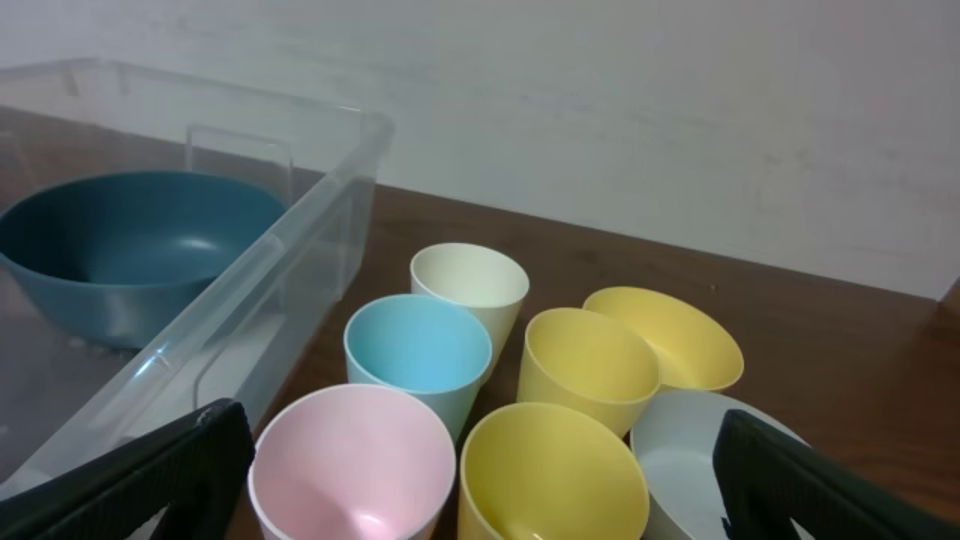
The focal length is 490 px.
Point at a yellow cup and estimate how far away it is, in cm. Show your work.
Location: (698, 351)
Edges: (624, 286), (721, 389)
Span in pixels = sqrt((721 - 624)^2 + (389 - 286)^2) = 141 px
True span ≈ 10.6 cm
Depth = focal length * true span / span in pixels = 490 * 10.6 / 141 = 36.8 cm
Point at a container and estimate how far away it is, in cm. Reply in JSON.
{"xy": [101, 117], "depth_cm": 41.0}
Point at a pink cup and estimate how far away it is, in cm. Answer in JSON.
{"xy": [351, 474], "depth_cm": 23.8}
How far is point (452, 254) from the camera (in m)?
0.341
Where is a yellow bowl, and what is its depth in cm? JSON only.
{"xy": [588, 366], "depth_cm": 31.2}
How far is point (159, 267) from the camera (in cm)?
37.3
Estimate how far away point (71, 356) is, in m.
0.303
